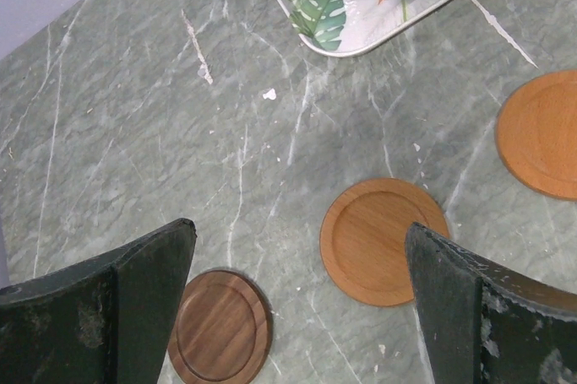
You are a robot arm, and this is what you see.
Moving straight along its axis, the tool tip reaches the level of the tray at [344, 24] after 22.2 centimeters.
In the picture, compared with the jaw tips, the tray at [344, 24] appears higher.
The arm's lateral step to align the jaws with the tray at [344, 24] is 3.1 centimeters right.
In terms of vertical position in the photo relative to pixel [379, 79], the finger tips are further down.
